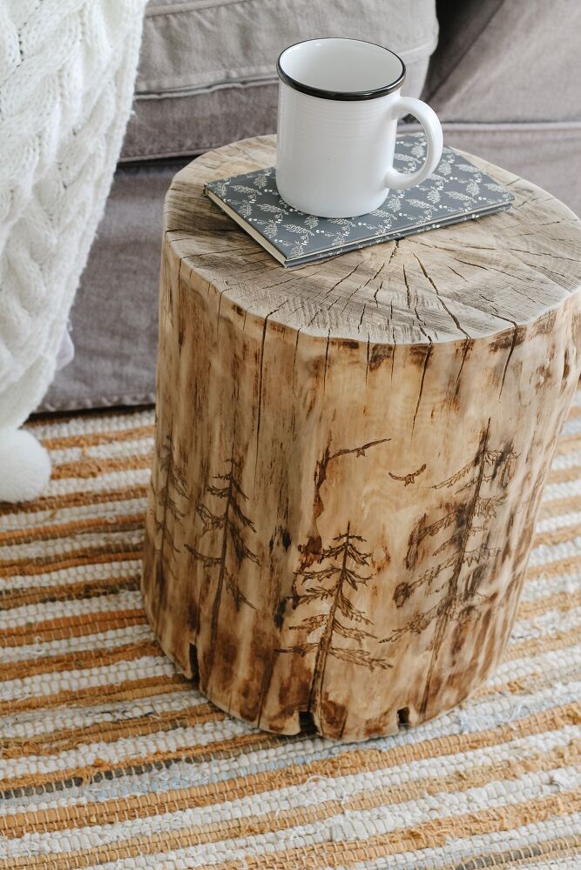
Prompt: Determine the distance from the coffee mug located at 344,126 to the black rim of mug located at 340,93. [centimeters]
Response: ~2.3 centimeters

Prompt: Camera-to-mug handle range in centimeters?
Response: ~96.6 centimeters

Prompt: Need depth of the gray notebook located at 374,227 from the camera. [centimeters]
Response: ~97.9 centimeters

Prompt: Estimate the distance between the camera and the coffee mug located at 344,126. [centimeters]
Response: ~94.1 centimeters

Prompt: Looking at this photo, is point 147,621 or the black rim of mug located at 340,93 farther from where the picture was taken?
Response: point 147,621

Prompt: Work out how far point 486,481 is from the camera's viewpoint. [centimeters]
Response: ~95.9 centimeters

